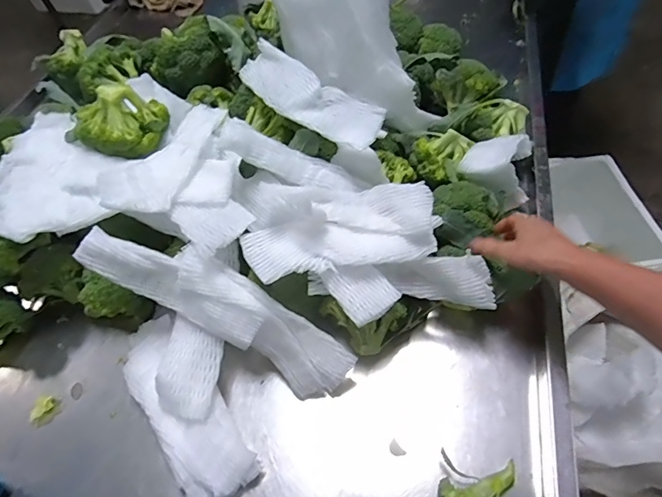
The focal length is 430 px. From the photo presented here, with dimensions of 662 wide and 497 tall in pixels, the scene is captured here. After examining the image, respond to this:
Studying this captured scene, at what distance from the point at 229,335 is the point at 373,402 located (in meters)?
0.207

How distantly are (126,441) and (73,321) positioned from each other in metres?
0.214

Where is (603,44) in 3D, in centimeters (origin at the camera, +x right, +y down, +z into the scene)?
(83.2, -62.3, 130.3)

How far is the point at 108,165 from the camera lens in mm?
588

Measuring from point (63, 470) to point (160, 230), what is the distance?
32.4 centimetres

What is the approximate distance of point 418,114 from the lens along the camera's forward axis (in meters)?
0.721

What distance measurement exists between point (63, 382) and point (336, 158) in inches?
19.48

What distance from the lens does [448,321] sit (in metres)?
0.610

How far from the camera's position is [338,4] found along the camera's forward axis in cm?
60.1

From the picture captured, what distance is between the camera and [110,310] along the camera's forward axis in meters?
0.583

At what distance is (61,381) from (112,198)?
0.281 metres

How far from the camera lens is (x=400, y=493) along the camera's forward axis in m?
0.479

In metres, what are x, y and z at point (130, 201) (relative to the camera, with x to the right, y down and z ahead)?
(-0.245, -0.058, 0.522)

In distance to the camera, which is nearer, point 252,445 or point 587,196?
point 252,445

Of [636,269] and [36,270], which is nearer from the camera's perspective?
[636,269]

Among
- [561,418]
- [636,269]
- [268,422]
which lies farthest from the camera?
[268,422]

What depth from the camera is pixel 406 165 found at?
2.173 ft

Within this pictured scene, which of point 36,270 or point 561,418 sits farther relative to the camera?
point 36,270

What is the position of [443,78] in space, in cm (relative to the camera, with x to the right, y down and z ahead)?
(20.3, -30.6, 77.0)

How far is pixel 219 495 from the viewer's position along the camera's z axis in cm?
46.6

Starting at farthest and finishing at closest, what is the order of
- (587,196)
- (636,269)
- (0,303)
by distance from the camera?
(587,196)
(0,303)
(636,269)

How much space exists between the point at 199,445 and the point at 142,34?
1.264 meters

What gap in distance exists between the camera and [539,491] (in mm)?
470
